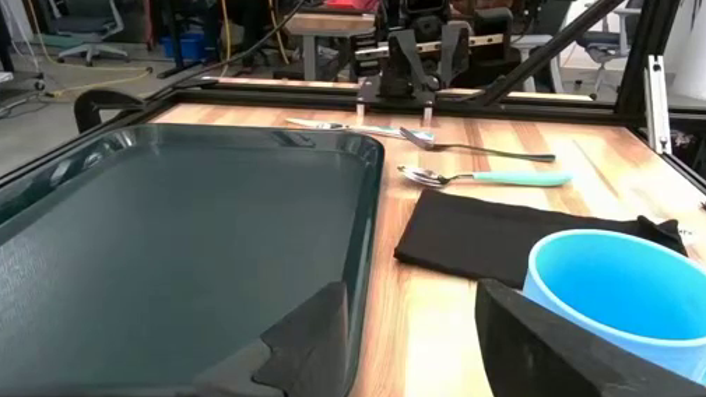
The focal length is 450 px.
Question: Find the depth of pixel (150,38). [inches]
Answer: Estimated at 168.5 inches.

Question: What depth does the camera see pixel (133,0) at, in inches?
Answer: 167.8 inches from the camera.

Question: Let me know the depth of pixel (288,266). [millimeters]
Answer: The camera is 359 millimeters from pixel (288,266).

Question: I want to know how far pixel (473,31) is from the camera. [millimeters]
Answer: About 535 millimeters from the camera.

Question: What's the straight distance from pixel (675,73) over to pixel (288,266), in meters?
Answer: Around 4.854 meters, point to point.

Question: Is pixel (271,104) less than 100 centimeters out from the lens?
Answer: Yes.

